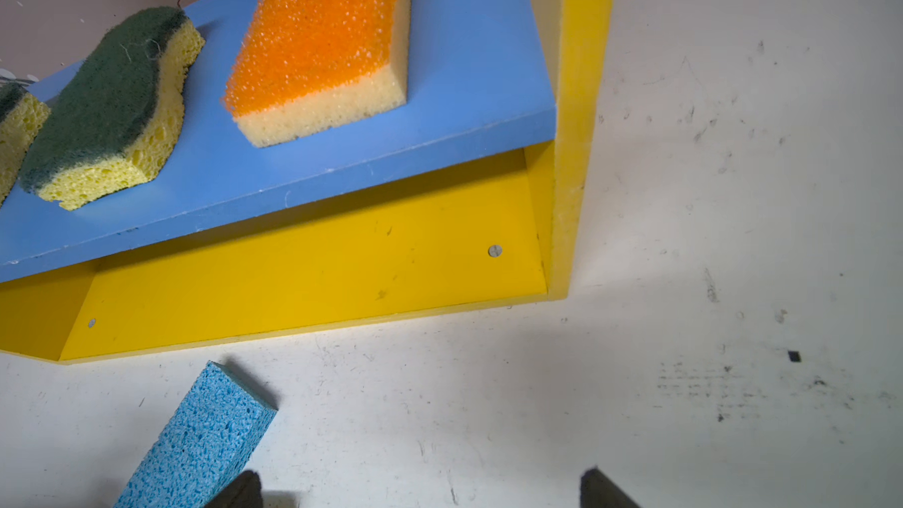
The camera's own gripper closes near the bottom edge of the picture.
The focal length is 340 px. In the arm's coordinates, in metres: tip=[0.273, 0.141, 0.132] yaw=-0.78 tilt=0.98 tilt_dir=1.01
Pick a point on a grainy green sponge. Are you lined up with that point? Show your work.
Grainy green sponge: at (103, 145)
Where the gripper would land, going straight down: (482, 479)
Offset right in the picture ~ -0.132 m
Offset up in the picture ~ 0.124 m
Picture right, in the arm's axes = (cos(yaw), sin(yaw)) = (cos(-0.78), sin(-0.78)) = (0.711, -0.703)
Picture up, in the arm's axes = (-sin(yaw), cos(yaw)) = (0.703, 0.711)
Move = offset right * picture right + offset up * picture up = -0.132 * (0.711, -0.703) + 0.124 * (0.703, 0.711) = (-0.007, 0.181) m
Goal = tip + move = (0.273, 0.141) + (-0.007, 0.181) = (0.266, 0.322) m
Length of the move = sqrt((-0.007)**2 + 0.181**2) = 0.181 m
Lined up (within 0.02 m)? 0.181 >= 0.02, so no
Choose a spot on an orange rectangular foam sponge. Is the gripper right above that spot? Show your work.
Orange rectangular foam sponge: at (320, 67)
Where the gripper would land, going straight down: (482, 479)
Offset right in the picture ~ -0.021 m
Offset up in the picture ~ 0.119 m
Picture right, in the arm's axes = (cos(yaw), sin(yaw)) = (cos(-0.78), sin(-0.78)) = (0.711, -0.703)
Picture up, in the arm's axes = (-sin(yaw), cos(yaw)) = (0.703, 0.711)
Move = offset right * picture right + offset up * picture up = -0.021 * (0.711, -0.703) + 0.119 * (0.703, 0.711) = (0.069, 0.099) m
Goal = tip + move = (0.273, 0.141) + (0.069, 0.099) = (0.342, 0.240) m
Length of the move = sqrt(0.069**2 + 0.099**2) = 0.121 m
Lined up (within 0.02 m)? 0.121 >= 0.02, so no
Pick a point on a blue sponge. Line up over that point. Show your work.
Blue sponge: at (197, 458)
Where the gripper would land, going straight down: (482, 479)
Offset right in the picture ~ -0.209 m
Offset up in the picture ~ 0.014 m
Picture right, in the arm's axes = (cos(yaw), sin(yaw)) = (cos(-0.78), sin(-0.78)) = (0.711, -0.703)
Picture up, in the arm's axes = (-sin(yaw), cos(yaw)) = (0.703, 0.711)
Move = offset right * picture right + offset up * picture up = -0.209 * (0.711, -0.703) + 0.014 * (0.703, 0.711) = (-0.139, 0.157) m
Goal = tip + move = (0.273, 0.141) + (-0.139, 0.157) = (0.134, 0.298) m
Length of the move = sqrt((-0.139)**2 + 0.157**2) = 0.210 m
Lined up before moving (within 0.02 m)? 0.210 >= 0.02, so no
